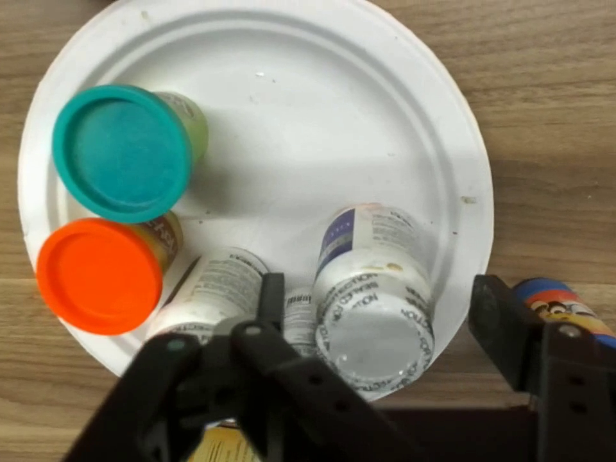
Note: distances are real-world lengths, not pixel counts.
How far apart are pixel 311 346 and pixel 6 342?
19.6cm

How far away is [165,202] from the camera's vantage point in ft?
0.571

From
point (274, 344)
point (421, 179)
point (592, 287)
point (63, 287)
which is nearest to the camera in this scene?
point (274, 344)

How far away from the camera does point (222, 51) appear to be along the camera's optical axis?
0.201m

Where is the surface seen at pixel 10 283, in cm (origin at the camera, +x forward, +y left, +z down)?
(25.7, 16.5, 2.9)

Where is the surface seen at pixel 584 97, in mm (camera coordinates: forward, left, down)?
(205, -118, -57)

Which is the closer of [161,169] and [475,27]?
[161,169]

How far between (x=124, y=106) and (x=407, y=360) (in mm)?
131

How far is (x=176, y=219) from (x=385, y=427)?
178 mm

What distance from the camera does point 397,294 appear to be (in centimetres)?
15.4

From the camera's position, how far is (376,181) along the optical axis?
22.1 centimetres

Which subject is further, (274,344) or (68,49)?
(68,49)

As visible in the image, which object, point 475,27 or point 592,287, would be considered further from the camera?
point 592,287

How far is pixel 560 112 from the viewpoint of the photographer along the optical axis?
0.208 meters

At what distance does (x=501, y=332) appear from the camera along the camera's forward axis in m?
0.143

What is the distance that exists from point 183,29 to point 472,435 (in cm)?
17.7

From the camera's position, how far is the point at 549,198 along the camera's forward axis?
22.2cm

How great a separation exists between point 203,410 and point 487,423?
6.4 centimetres

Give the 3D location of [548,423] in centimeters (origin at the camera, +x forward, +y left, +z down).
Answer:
(8.2, -4.1, 3.3)

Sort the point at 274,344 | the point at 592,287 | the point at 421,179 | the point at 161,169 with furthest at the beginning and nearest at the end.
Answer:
1. the point at 592,287
2. the point at 421,179
3. the point at 161,169
4. the point at 274,344

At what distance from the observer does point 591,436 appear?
7.9 centimetres

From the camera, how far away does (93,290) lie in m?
0.193

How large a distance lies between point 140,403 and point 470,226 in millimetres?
160
